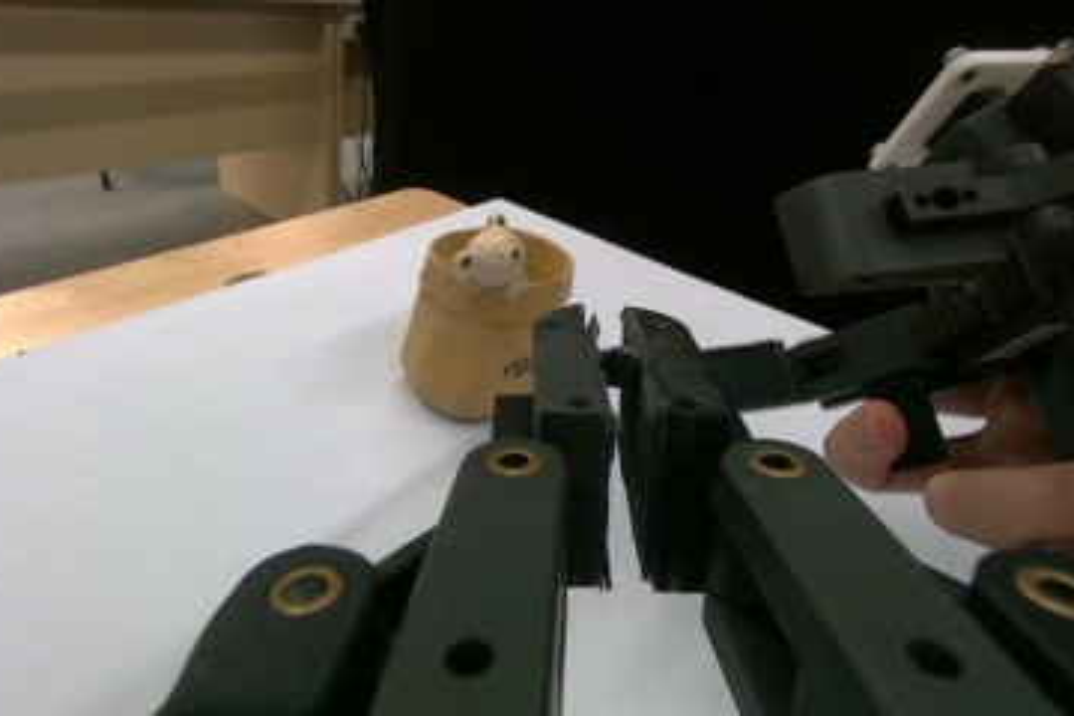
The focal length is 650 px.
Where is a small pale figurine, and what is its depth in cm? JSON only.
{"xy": [490, 261], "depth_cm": 28.0}
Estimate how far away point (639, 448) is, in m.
0.093
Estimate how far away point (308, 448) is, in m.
0.300
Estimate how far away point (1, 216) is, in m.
1.834
